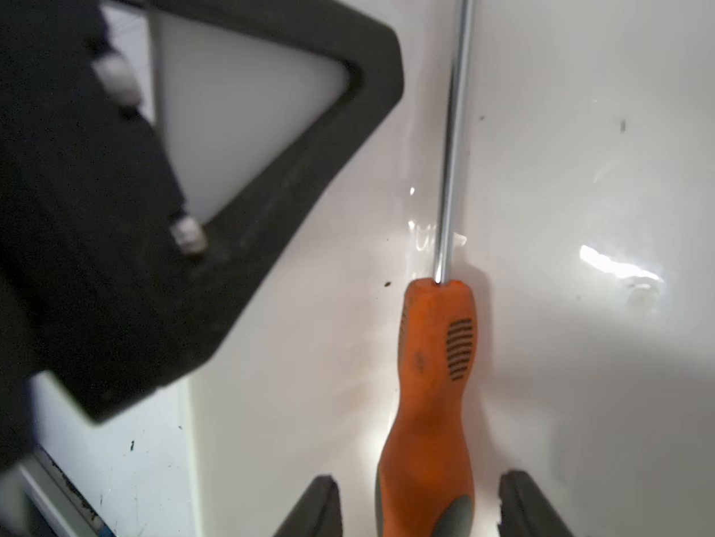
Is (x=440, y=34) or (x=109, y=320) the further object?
(x=440, y=34)

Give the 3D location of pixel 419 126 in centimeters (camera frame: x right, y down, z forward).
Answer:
(1.8, -3.8, 11.0)

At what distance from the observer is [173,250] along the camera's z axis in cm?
6.9

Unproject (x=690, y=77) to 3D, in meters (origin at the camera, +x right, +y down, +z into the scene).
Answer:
(0.071, -0.038, 0.073)

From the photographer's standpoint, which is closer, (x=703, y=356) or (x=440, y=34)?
(x=703, y=356)

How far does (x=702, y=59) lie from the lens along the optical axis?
0.234 feet

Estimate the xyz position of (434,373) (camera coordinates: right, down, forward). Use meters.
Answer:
(0.023, 0.028, 0.109)

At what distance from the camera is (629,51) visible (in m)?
0.078

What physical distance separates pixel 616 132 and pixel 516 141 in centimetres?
2.3

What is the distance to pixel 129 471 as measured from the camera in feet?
0.837

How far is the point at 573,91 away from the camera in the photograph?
0.086 m

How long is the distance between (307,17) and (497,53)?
0.160 ft

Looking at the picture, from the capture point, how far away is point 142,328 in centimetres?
6.8

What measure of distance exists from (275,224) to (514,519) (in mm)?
76

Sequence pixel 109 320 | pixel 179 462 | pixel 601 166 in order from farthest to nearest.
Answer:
pixel 179 462, pixel 601 166, pixel 109 320

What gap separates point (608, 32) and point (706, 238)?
4.8 centimetres

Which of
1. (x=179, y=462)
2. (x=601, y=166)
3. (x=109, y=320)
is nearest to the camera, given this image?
(x=109, y=320)

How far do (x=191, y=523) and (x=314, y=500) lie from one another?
0.182 m

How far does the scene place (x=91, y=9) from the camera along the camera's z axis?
58 mm

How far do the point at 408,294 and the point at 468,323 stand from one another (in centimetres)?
1.9

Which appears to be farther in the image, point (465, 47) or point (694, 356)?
point (465, 47)

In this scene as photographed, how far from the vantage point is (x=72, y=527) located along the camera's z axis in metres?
0.279

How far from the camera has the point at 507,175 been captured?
99 millimetres
